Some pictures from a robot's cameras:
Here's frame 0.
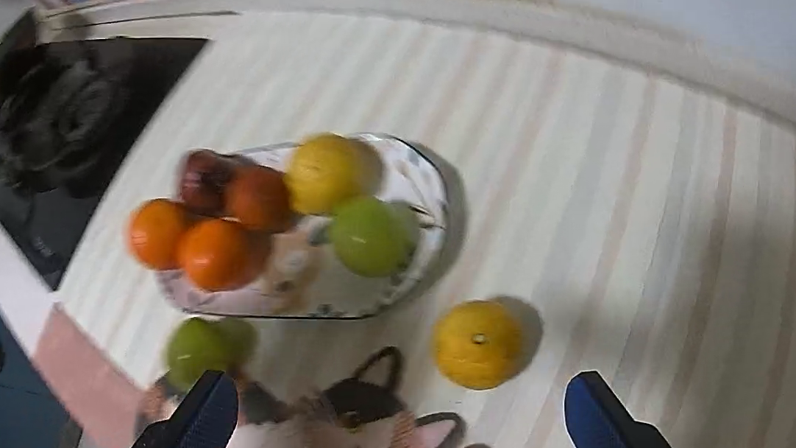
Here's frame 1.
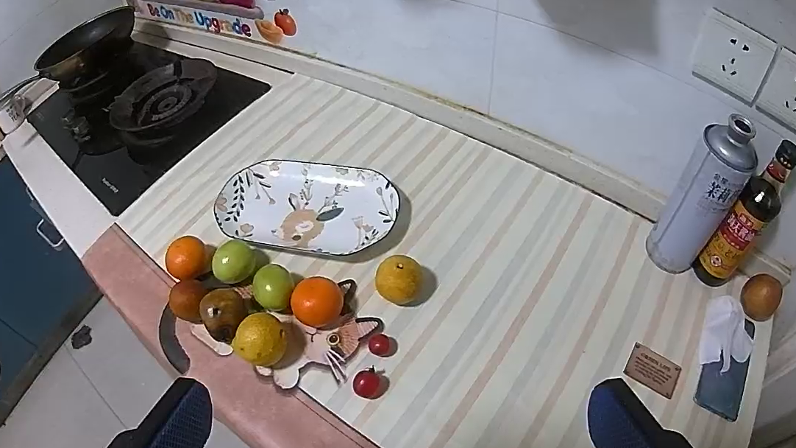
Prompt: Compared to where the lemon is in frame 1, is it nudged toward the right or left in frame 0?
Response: right

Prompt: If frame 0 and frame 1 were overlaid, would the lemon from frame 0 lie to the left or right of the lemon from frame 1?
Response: right

